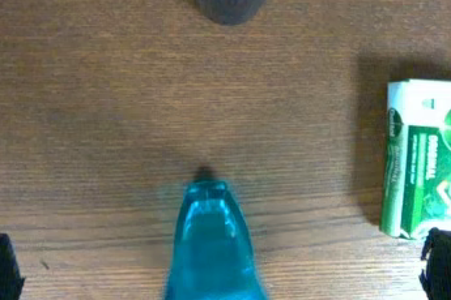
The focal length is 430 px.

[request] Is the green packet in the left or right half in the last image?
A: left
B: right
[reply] B: right
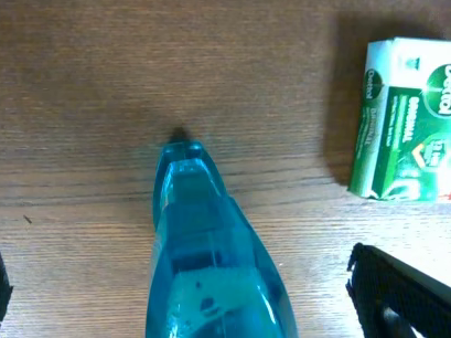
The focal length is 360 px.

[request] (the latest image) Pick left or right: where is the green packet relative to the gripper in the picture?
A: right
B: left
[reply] A: right
